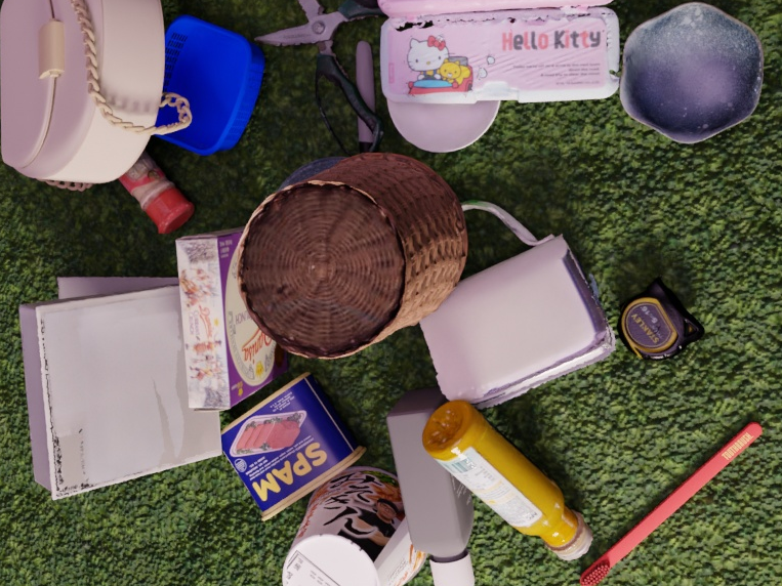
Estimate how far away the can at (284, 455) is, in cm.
88.8
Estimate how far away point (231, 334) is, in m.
0.82
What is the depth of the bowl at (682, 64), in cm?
76.6
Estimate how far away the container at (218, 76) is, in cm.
88.1
